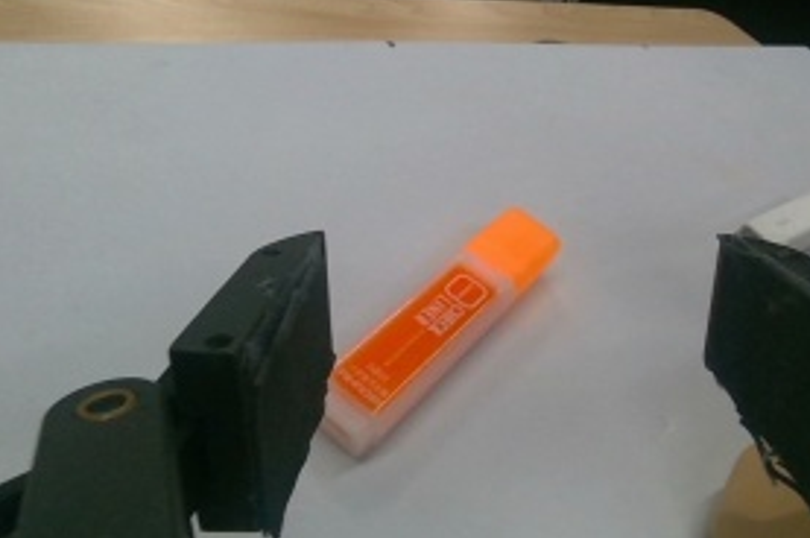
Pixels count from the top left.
### What's the minimum gripper opening that fits around the highlighter? No need to be exact. Don't use digits.
twenty-three millimetres

### farther from camera: the white eraser or the highlighter?
the white eraser

